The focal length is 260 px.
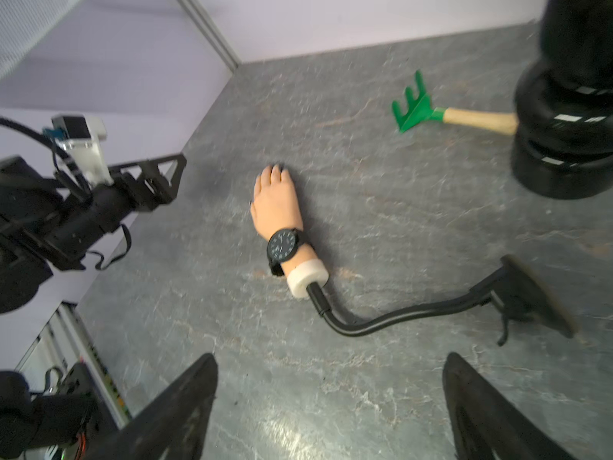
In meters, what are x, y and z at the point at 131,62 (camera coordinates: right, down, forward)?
(-0.382, -0.343, 0.591)

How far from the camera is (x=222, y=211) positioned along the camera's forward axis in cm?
48.9

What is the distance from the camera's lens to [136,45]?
23.14 inches

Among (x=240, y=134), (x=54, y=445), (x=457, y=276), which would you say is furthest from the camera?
(x=240, y=134)

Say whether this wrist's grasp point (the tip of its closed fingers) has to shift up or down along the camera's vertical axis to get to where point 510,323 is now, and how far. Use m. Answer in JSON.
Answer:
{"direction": "down", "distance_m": 0.030}

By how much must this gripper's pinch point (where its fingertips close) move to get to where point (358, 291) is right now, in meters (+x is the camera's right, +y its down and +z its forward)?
(0.053, 0.019, 0.205)

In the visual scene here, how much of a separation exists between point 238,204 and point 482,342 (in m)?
0.400

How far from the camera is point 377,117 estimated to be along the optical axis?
39.4cm

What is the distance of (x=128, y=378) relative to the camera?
434mm

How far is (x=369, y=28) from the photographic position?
47.6cm

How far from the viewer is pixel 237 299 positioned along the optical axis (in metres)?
0.387

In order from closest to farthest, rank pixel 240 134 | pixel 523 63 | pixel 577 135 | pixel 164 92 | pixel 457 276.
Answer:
pixel 577 135 < pixel 457 276 < pixel 523 63 < pixel 240 134 < pixel 164 92

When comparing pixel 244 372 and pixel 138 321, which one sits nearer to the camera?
pixel 244 372

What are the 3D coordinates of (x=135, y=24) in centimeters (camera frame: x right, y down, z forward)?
(-36.7, -41.2, 57.6)

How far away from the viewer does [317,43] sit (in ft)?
1.828

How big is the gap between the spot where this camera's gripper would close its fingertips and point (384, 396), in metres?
0.194

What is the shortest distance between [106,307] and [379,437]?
1.829 feet

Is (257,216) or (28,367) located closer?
(257,216)

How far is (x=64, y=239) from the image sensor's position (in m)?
0.343

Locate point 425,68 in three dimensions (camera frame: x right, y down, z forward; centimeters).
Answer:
(18.7, -23.5, 38.5)

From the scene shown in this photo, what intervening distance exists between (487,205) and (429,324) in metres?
0.136

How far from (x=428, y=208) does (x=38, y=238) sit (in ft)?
1.523

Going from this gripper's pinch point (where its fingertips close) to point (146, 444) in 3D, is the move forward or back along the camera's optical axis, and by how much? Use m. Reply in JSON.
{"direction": "back", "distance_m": 0.031}

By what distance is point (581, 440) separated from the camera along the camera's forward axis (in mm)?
174

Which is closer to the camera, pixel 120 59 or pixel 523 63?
pixel 523 63

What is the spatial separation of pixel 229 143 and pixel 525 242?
0.542m

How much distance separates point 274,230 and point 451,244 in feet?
0.714
